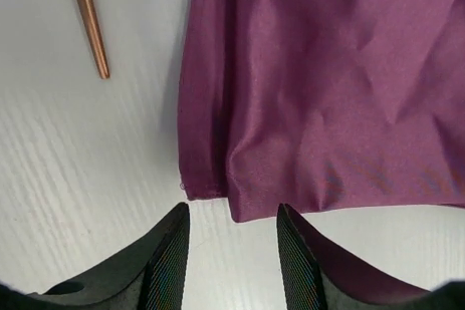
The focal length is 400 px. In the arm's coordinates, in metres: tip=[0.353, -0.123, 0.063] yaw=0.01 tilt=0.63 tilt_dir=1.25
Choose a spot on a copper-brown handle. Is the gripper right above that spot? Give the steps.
Copper-brown handle: at (84, 4)
Going straight down, the gripper lands at: (213, 182)
Error right in the image ≈ -0.049 m
Error up in the image ≈ 0.076 m
Image right, in the arm's axes = (cos(yaw), sin(yaw)) = (cos(0.01), sin(0.01)) = (1.000, 0.010)
Image up, in the arm's axes = (-sin(yaw), cos(yaw)) = (-0.010, 1.000)
Move = error right × image right + error up × image up = -0.049 × (1.000, 0.010) + 0.076 × (-0.010, 1.000) = (-0.050, 0.076) m
Goal = tip + move = (0.353, -0.123) + (-0.050, 0.076) = (0.303, -0.047) m
Length of the move = √((-0.050)² + 0.076²) = 0.091 m
Lined up (within 0.02 m)? 0.091 ≥ 0.02, so no
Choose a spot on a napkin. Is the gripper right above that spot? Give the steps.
Napkin: at (371, 64)
Going straight down, the gripper lands at: (213, 182)
Error right in the image ≈ 0.079 m
Error up in the image ≈ 0.053 m
Image right, in the arm's axes = (cos(yaw), sin(yaw)) = (cos(0.01), sin(0.01)) = (1.000, 0.010)
Image up, in the arm's axes = (-sin(yaw), cos(yaw)) = (-0.010, 1.000)
Move = error right × image right + error up × image up = 0.079 × (1.000, 0.010) + 0.053 × (-0.010, 1.000) = (0.078, 0.054) m
Goal = tip + move = (0.353, -0.123) + (0.078, 0.054) = (0.431, -0.069) m
Length of the move = √(0.078² + 0.054²) = 0.095 m
Lined up (within 0.02 m)? 0.095 ≥ 0.02, so no
